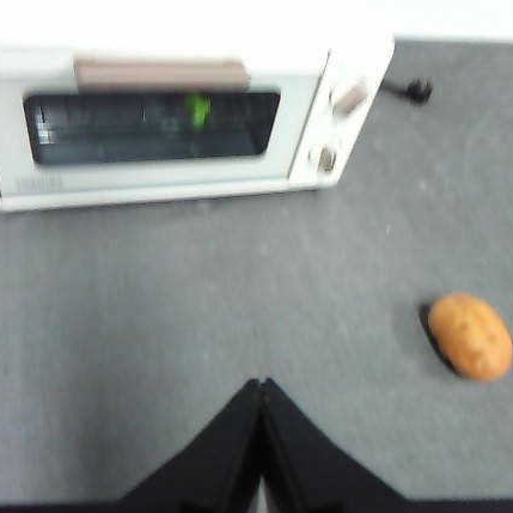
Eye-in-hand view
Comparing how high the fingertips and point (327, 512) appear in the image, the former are higher.
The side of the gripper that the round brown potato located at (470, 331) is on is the right.
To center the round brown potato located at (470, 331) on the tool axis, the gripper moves 19cm to the right and 15cm down.
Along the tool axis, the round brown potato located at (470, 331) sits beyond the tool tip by 36cm.
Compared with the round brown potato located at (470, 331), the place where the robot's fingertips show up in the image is lower.
